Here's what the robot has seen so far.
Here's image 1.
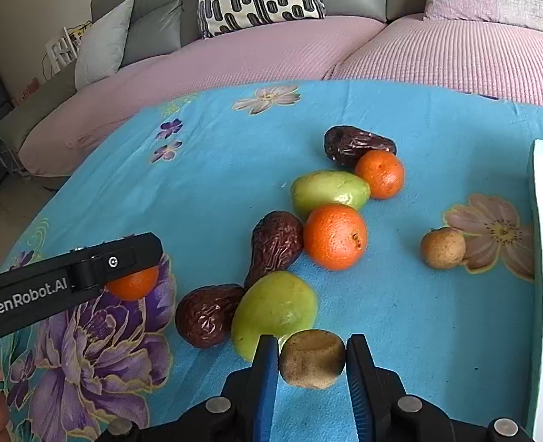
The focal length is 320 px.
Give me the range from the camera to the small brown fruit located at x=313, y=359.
10.8 cm
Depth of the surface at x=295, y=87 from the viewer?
39.7 cm
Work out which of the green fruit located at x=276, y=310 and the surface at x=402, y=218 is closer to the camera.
The green fruit located at x=276, y=310
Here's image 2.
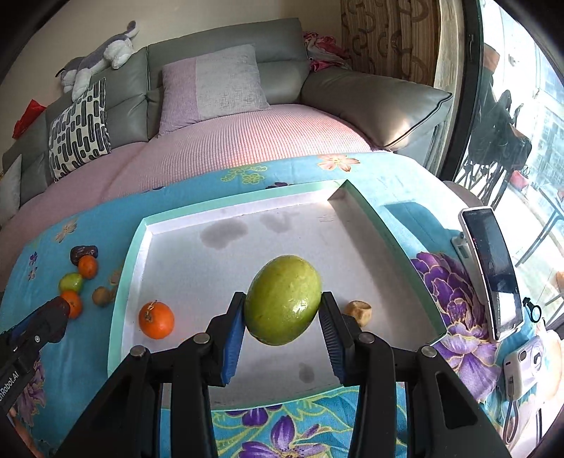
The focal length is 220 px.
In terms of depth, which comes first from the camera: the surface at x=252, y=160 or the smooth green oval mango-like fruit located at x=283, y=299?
The smooth green oval mango-like fruit located at x=283, y=299
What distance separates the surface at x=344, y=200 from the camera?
29.5 cm
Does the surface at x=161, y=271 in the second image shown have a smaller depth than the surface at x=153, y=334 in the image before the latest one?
No
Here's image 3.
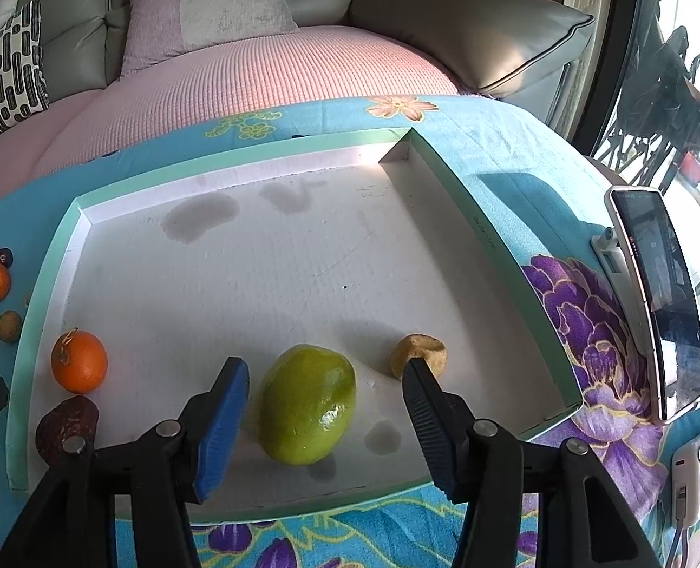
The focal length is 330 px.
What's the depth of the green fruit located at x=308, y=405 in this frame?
11.3 cm
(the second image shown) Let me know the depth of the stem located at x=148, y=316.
15.8 cm
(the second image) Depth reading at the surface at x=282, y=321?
9.8 cm
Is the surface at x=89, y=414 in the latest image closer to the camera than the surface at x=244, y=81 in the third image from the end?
Yes
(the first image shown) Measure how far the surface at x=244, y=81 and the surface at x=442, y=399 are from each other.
54.0 cm
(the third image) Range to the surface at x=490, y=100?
37.4 cm
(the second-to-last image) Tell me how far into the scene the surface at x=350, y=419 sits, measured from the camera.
12.2 cm
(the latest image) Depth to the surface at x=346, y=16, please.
68.8 cm
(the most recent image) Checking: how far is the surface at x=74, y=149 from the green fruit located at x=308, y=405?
50.9 cm
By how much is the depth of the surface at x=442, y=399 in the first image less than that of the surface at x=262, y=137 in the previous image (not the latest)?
34.8 cm
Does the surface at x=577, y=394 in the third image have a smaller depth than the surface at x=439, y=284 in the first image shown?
Yes
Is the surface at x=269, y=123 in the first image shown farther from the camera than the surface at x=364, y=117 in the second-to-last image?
No
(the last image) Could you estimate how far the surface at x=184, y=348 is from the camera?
16.4 cm
